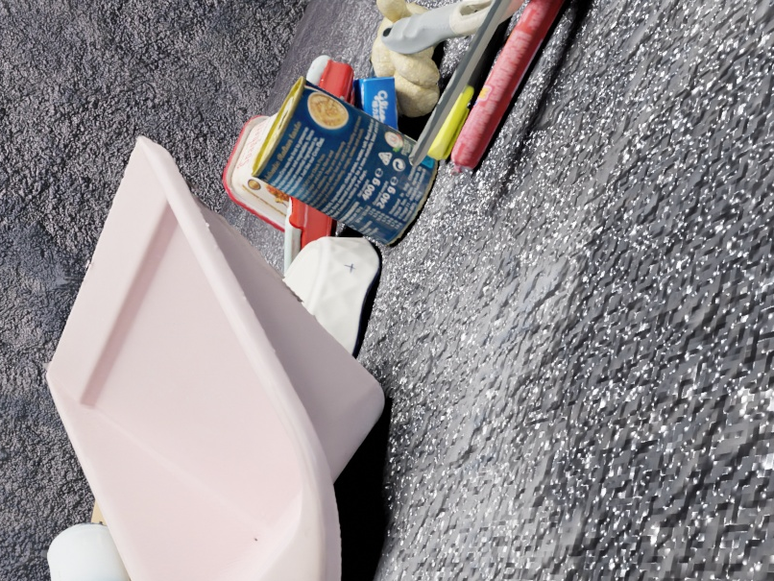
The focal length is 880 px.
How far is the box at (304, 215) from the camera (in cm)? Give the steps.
Endpoints: (320, 55), (294, 259)
True size ≈ 17.0 cm
Apparent size = √((320 − 294)² + (259 − 55)²) = 206 px
Depth = focal length × true size / apparent size = 880 × 17.0 / 206 = 72.6 cm
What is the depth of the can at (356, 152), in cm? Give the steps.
Endpoints: (272, 125), (424, 205)
True size ≈ 12.0 cm
Apparent size = √((424 − 272)² + (205 − 125)²) = 172 px
Depth = focal length × true size / apparent size = 880 × 12.0 / 172 = 61.4 cm
